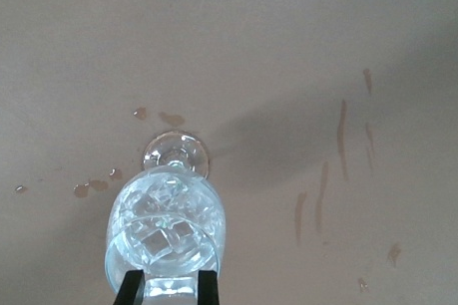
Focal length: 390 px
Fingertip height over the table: 0.241 meters
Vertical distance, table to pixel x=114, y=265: 0.221 meters
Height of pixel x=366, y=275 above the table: 0.000 meters
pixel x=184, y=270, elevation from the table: 0.226 meters
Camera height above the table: 0.384 meters
